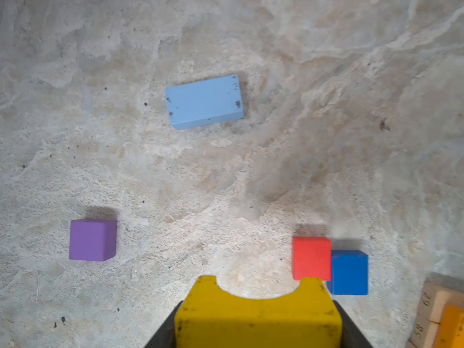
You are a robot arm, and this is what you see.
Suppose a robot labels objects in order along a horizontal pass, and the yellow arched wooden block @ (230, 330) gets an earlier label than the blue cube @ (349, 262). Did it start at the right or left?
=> Left.
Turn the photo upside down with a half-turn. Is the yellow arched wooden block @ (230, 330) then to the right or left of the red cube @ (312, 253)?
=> Right.
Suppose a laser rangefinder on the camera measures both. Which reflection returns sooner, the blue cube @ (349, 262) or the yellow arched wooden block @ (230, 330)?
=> The yellow arched wooden block.
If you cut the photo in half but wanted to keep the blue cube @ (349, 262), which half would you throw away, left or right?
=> Left.
